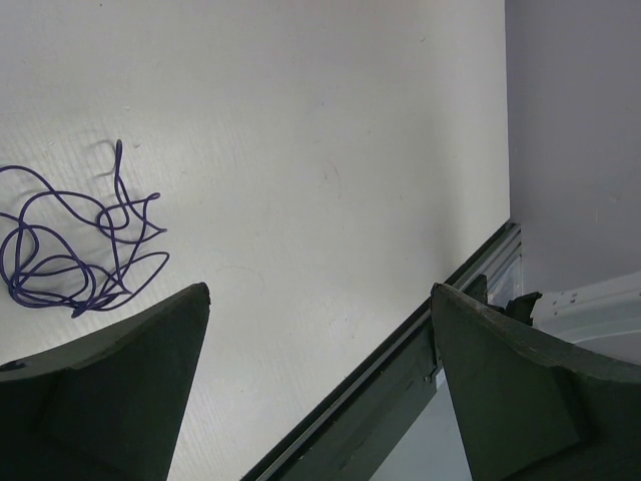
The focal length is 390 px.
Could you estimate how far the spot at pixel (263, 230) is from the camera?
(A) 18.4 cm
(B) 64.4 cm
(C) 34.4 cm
(C) 34.4 cm
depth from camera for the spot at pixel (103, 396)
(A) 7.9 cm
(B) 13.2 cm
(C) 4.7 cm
(A) 7.9 cm
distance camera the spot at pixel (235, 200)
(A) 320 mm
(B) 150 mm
(A) 320 mm
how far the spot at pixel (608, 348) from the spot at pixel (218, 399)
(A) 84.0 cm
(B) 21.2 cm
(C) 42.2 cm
(A) 84.0 cm
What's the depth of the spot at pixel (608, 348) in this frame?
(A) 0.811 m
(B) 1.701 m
(A) 0.811 m
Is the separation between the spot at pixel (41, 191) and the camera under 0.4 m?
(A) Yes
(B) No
(A) Yes
